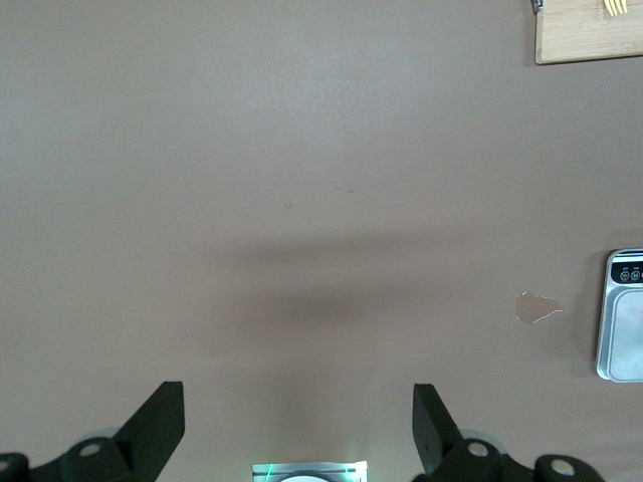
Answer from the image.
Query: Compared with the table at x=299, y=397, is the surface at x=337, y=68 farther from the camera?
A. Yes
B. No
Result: B.
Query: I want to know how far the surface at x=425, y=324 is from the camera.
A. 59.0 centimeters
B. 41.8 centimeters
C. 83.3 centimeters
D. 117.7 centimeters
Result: A.
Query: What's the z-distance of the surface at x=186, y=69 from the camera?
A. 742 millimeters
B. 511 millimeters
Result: B.
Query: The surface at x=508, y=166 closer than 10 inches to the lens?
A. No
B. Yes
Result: A.
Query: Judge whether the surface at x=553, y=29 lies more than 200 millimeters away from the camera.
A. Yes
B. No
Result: A.
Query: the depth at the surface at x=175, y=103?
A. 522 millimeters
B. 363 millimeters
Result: A.
